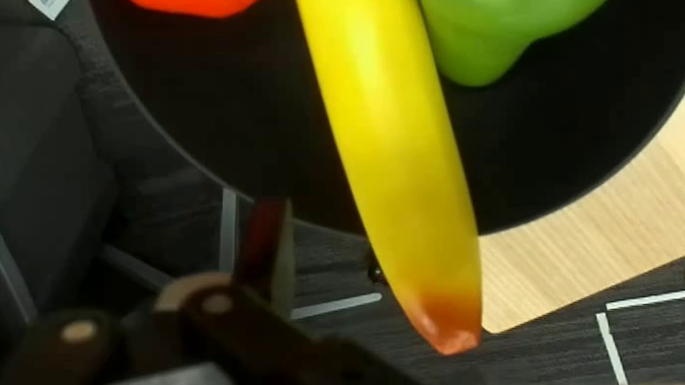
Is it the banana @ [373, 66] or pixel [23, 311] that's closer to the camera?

The banana @ [373, 66].

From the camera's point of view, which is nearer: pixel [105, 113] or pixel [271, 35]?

Pixel [271, 35].

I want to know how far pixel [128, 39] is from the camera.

About 23.4 cm.

